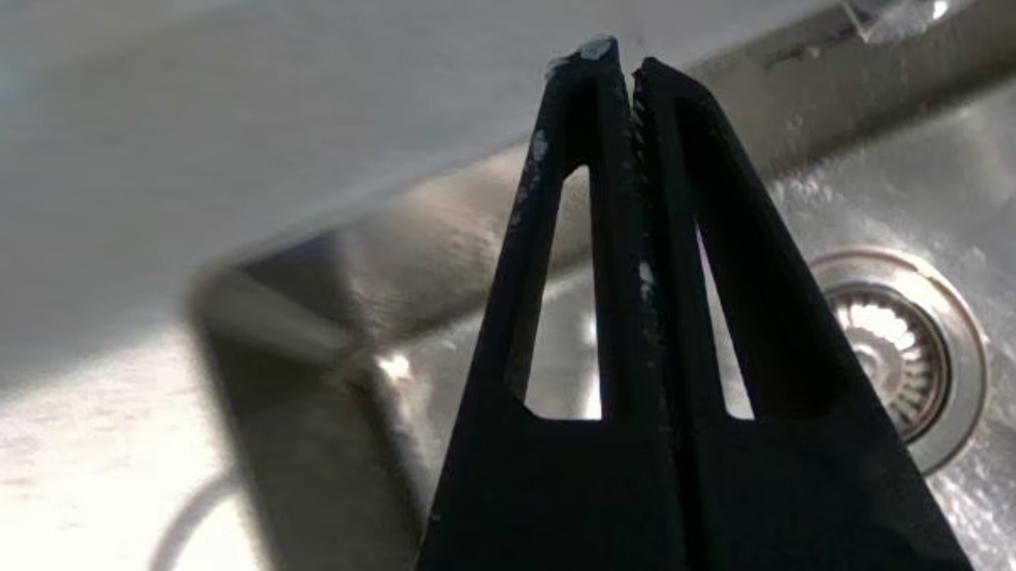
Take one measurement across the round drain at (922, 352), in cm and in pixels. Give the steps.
Actual size ≈ 10.4 cm
Opposite edges: (868, 250), (967, 438)
Apparent size = √((967 − 868)² + (438 − 250)²) = 212 px
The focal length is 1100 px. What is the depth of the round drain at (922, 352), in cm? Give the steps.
Distance = focal length × actual size / apparent size = 1100 × 10.4 / 212 = 54.0 cm
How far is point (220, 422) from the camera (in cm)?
36.3
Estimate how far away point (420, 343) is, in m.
0.567
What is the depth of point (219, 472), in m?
0.357
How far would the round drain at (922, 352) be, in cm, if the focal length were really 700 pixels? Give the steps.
Distance = focal length × actual size / apparent size = 700 × 10.4 / 212 = 34.3 cm
